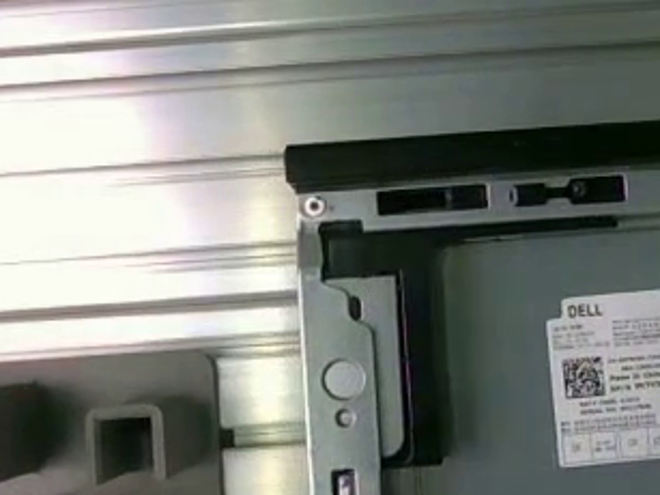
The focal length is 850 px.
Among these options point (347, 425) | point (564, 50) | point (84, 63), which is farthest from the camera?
point (84, 63)

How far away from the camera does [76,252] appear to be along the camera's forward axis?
1.296 feet

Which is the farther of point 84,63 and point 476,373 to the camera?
point 84,63

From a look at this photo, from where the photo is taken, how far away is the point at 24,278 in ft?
1.303

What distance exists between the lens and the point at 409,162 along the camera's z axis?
20.8 cm

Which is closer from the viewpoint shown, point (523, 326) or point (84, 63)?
point (523, 326)

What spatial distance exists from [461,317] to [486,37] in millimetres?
203

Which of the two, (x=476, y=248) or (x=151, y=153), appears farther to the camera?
(x=151, y=153)

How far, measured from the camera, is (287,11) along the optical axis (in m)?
0.391

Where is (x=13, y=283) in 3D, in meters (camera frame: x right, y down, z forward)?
(-0.137, 0.016, 0.398)

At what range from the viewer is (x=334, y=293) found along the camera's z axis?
0.203m

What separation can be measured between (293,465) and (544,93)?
19.8cm

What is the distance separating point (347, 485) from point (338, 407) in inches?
0.72

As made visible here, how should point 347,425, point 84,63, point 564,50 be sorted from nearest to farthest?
point 347,425
point 564,50
point 84,63

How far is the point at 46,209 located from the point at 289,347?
0.407 ft

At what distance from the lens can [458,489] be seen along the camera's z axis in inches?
8.24

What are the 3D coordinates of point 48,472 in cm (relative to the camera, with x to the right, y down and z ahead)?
(-12.0, 9.7, 38.3)

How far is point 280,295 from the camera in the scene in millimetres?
381

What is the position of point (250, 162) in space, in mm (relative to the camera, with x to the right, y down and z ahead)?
(-34, -37, 387)

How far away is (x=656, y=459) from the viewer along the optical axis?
204 mm

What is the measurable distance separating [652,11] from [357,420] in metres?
0.262

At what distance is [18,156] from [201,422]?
14.4 centimetres

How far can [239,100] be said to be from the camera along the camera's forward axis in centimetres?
39.0
